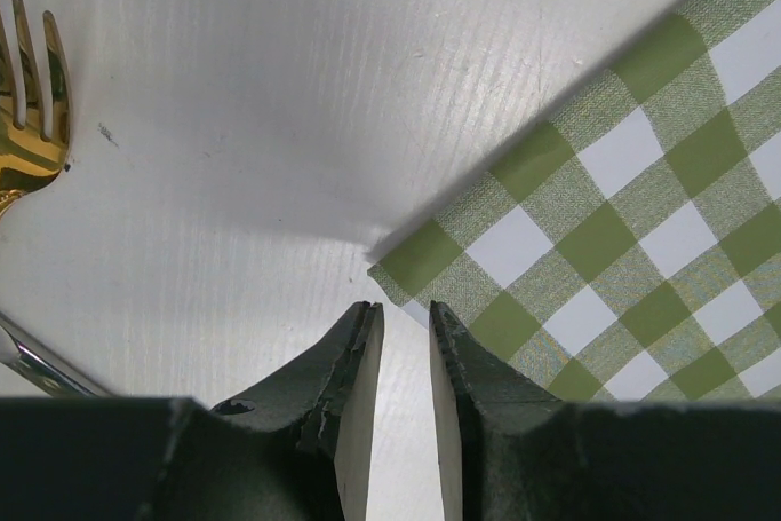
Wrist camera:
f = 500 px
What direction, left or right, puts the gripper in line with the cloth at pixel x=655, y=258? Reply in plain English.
With the gripper as reference, the cloth sits to the right.
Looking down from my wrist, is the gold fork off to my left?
Yep.
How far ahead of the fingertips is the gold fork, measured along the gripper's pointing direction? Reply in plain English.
The approach depth from the fingertips to the gold fork is about 3.2 cm.
